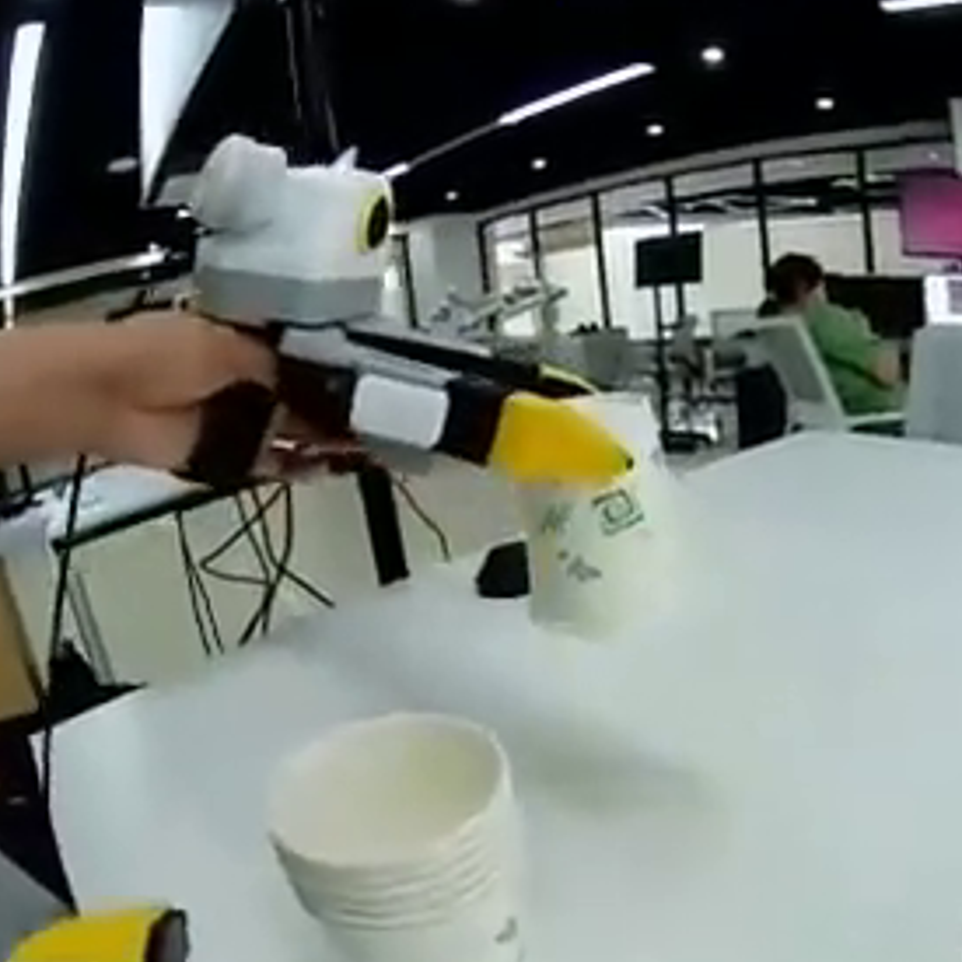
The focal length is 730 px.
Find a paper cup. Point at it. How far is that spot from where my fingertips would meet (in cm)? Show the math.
Where the fingertips would meet: pixel (636, 870), depth ≈ 12.8 cm
Paper cup: pixel (606, 543), depth ≈ 27.6 cm
Ahead = object depth - fingertip depth = 27.6 - 12.8 = 14.8 cm
Right of the fingertips ≈ 0.0 cm
Down from the fingertips ≈ -6.6 cm
Straight-line distance = sqrt(ahead^2 + right^2 + down^2) = sqrt(14.8^2 + 0.0^2 + (-6.6)^2) = 16.2 cm
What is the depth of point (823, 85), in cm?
401.3
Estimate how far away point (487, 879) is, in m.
0.190
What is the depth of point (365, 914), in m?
0.179
